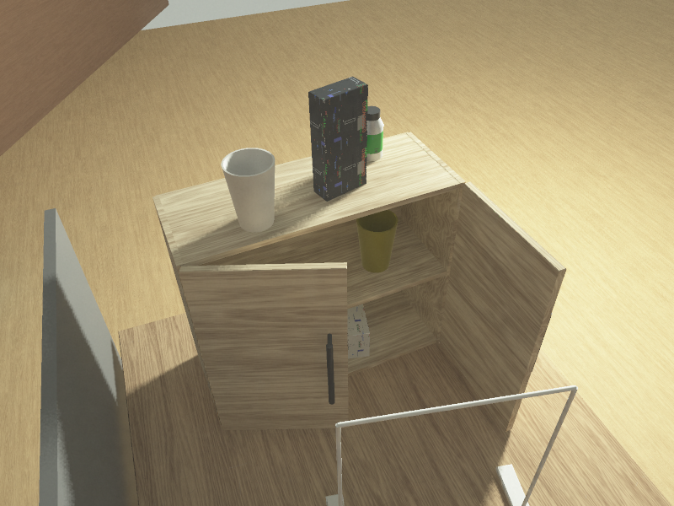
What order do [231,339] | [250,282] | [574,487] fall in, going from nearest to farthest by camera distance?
[250,282] < [231,339] < [574,487]

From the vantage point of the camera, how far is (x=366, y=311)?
4.280 feet

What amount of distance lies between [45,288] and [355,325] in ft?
1.910

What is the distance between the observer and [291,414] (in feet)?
3.464

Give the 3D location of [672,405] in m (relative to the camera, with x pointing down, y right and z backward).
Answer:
(0.536, 1.183, -1.986)

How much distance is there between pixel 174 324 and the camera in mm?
1300

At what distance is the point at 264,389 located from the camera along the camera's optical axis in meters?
1.002

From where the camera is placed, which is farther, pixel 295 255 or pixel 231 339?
pixel 295 255

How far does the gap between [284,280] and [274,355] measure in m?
0.176

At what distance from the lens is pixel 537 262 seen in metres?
0.837

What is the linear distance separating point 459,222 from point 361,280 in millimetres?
216

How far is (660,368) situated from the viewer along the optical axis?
2106 millimetres

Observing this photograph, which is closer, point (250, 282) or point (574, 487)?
point (250, 282)

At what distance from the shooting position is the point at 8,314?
2.372 m

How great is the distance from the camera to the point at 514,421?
1.061 meters

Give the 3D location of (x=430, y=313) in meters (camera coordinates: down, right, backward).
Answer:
(0.131, 0.205, -1.227)

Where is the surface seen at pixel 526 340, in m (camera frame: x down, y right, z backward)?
(0.143, 0.311, -0.922)

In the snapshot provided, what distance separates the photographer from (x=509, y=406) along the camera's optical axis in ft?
3.403

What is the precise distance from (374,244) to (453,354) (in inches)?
12.84

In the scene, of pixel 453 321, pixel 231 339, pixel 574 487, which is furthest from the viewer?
pixel 453 321

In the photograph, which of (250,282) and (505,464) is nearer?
(250,282)

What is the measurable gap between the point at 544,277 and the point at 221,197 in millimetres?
529

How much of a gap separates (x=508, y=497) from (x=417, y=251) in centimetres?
47.8
